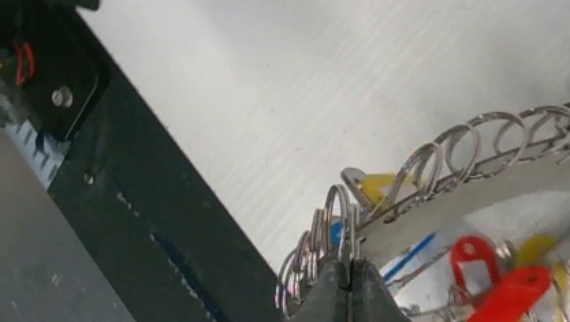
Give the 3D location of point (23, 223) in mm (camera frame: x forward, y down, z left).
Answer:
(477, 49, 198)

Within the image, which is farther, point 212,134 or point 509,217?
point 212,134

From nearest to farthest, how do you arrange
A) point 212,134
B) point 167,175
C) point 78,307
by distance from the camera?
1. point 212,134
2. point 167,175
3. point 78,307

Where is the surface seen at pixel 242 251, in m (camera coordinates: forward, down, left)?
(0.352, 0.054, 0.024)

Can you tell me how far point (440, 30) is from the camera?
26.1 cm

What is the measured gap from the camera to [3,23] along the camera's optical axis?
0.421m

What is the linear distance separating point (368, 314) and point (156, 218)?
0.988 ft

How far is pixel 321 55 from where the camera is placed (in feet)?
0.981

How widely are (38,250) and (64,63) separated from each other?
15.3 centimetres

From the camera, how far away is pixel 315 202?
0.315 m

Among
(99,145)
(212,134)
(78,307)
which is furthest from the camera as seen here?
(78,307)

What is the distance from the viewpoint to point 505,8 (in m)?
0.244

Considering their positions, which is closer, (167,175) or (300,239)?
(300,239)

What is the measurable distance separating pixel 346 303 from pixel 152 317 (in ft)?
1.056

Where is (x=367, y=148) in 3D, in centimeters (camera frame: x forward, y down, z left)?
(29.2, -0.6, -4.1)

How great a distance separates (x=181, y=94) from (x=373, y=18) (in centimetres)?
13.2

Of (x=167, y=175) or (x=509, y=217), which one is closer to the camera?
(x=509, y=217)

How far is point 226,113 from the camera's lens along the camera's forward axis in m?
0.341

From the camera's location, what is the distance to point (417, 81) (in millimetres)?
271

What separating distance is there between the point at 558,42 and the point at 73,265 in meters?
0.366

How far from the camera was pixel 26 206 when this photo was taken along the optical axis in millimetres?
470

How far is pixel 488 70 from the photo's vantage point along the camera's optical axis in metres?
0.251
